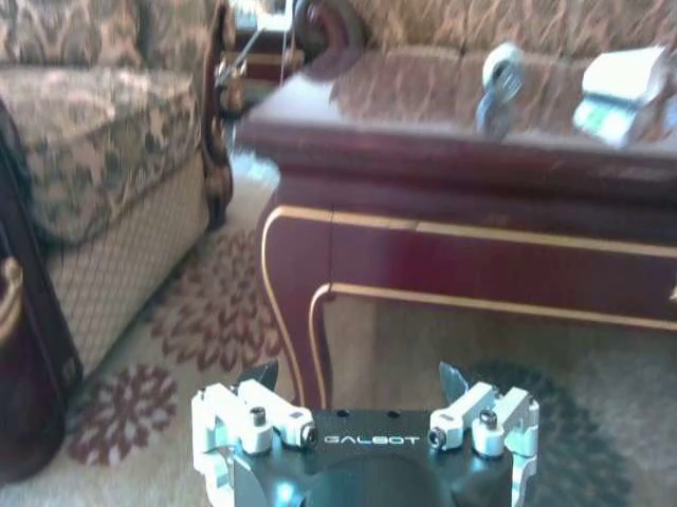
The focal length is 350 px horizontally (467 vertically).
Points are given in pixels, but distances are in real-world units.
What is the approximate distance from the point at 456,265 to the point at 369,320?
555 mm

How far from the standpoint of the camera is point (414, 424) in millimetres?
132

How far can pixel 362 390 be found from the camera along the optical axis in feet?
2.811

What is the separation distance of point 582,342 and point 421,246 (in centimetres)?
79.0

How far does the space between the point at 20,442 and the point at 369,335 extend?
765 millimetres

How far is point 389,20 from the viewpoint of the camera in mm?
1672

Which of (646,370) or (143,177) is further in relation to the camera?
(646,370)

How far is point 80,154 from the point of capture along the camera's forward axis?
2.150 ft

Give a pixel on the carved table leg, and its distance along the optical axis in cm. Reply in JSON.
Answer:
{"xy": [307, 316], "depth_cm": 59.2}

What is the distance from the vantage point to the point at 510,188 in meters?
0.442

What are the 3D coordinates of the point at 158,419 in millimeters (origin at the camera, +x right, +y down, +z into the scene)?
(-417, 280, 775)

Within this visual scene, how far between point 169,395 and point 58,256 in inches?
12.83

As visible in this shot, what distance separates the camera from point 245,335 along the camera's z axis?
38.54 inches

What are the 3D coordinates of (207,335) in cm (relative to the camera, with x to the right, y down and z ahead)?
(-38.0, 17.0, 97.0)

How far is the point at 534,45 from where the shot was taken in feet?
6.344

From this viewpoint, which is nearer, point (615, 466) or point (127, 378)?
point (615, 466)

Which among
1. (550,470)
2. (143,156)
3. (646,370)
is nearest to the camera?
(550,470)

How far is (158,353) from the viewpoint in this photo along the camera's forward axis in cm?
91.3
